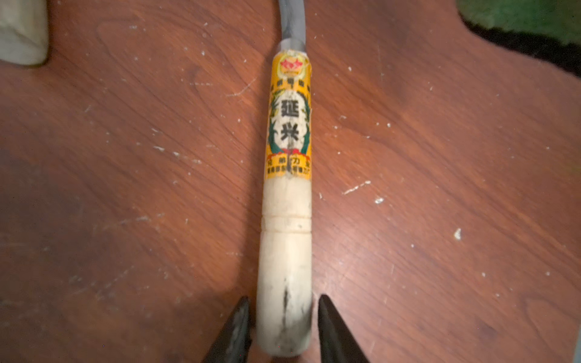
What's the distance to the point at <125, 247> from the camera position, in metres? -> Roughly 0.09 metres.
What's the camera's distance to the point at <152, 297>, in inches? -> Somewhere near 4 inches.
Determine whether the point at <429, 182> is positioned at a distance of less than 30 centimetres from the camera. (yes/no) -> yes
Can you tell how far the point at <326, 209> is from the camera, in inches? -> 4 inches or so.
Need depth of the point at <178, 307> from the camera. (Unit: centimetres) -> Roughly 9 centimetres.
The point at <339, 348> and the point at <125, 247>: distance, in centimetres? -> roughly 10 centimetres
